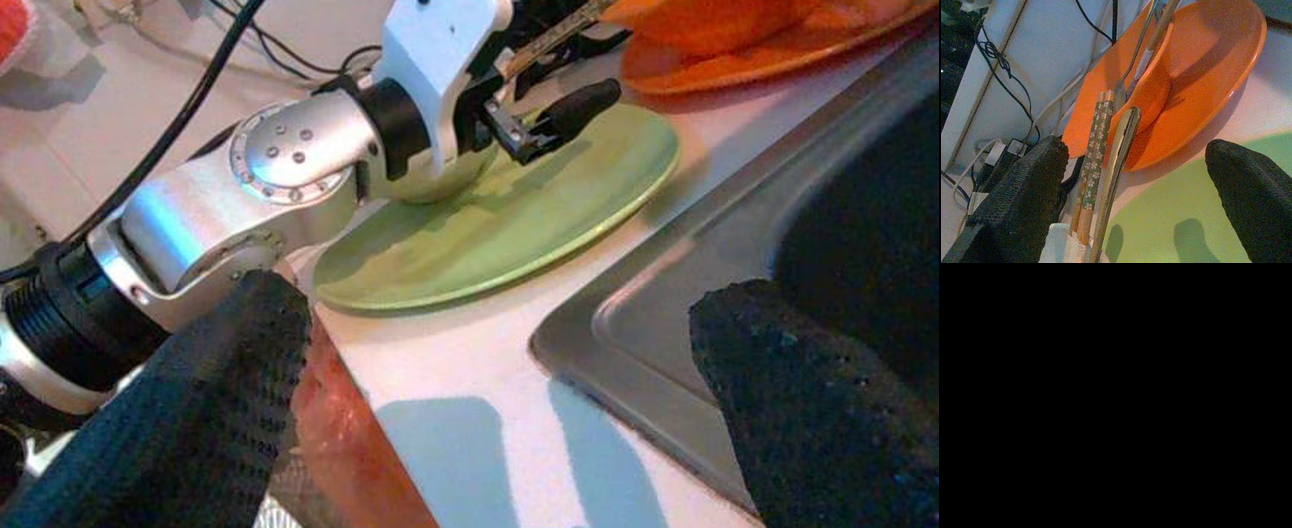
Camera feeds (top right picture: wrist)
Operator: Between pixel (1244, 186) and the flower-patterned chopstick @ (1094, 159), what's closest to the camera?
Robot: It looks like pixel (1244, 186) is nearer.
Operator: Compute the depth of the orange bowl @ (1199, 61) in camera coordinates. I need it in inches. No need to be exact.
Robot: About 9 in.
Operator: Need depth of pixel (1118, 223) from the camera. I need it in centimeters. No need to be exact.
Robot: The camera is 19 cm from pixel (1118, 223).
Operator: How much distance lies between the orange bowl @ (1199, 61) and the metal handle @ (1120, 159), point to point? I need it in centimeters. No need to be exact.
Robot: approx 16 cm
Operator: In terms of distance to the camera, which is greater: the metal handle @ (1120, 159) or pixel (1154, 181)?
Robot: The farther one is pixel (1154, 181).
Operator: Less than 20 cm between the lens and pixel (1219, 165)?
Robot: Yep
